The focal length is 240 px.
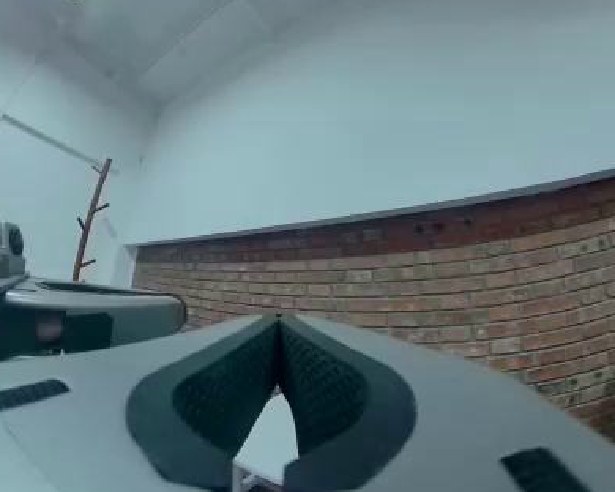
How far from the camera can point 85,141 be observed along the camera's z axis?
5.397 ft

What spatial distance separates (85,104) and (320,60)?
2410mm

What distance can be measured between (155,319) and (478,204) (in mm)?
1079

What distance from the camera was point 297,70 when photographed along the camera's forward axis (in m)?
1.30

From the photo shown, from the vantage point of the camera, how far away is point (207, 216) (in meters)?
1.39

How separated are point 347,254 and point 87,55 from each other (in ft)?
10.53

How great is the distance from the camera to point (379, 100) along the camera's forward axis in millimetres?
992

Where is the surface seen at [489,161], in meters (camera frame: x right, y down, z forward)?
(0.677, -0.279, 0.739)

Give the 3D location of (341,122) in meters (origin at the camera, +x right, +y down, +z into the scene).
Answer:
(0.178, -0.600, 1.068)

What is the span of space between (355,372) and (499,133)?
3.526ft

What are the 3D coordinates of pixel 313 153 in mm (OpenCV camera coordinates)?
(32, -449, 1110)

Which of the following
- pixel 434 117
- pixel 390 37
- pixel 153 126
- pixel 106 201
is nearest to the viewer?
pixel 434 117

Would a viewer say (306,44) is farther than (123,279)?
No

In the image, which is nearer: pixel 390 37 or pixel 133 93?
pixel 390 37

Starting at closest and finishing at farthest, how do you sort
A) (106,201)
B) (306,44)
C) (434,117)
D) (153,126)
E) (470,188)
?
(470,188), (434,117), (306,44), (106,201), (153,126)

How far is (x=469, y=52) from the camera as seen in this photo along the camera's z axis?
80.1cm

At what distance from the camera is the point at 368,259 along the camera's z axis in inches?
40.55

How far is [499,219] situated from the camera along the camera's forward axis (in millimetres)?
808

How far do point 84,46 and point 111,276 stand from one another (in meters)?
2.49

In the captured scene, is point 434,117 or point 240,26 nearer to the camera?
point 434,117

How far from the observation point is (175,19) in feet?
4.31

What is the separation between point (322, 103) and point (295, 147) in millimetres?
297

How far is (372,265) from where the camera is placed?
39.95 inches
